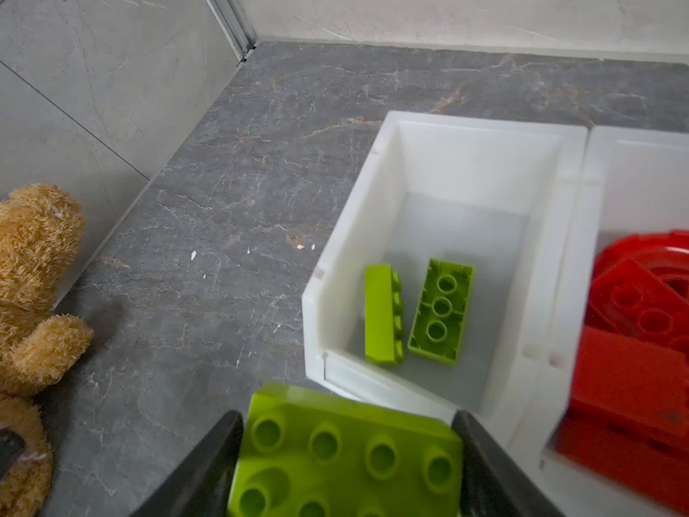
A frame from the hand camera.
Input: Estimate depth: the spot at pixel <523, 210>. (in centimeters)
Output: 22.1 centimeters
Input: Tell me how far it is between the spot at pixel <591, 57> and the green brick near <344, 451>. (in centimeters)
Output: 39.4 centimeters
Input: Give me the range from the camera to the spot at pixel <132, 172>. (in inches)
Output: 17.9 inches
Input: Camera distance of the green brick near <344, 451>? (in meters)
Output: 0.071 meters
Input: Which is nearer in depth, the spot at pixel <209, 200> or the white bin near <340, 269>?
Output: the white bin near <340, 269>
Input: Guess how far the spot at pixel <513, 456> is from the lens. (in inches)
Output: 5.3 inches
